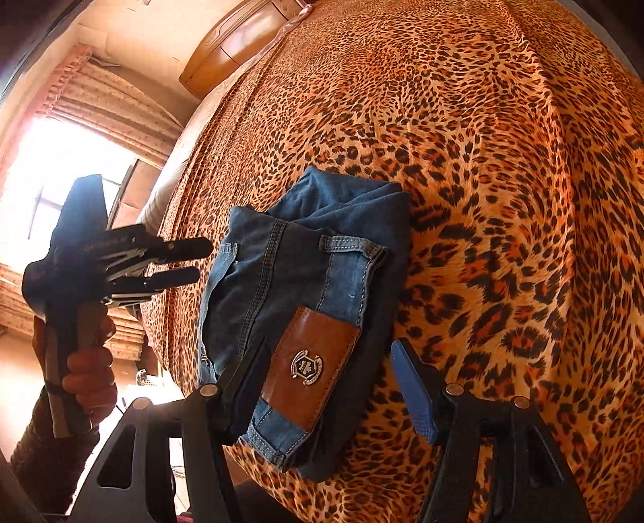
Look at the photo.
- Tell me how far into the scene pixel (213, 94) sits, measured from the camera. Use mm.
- 1482 mm, roughly.
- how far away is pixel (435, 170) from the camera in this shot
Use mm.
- It's about 181 mm away.
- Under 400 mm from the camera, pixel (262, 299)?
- yes
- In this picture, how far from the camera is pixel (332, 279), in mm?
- Maybe 177 mm.
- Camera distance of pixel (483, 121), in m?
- 0.160 m.
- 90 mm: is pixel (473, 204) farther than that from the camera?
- yes
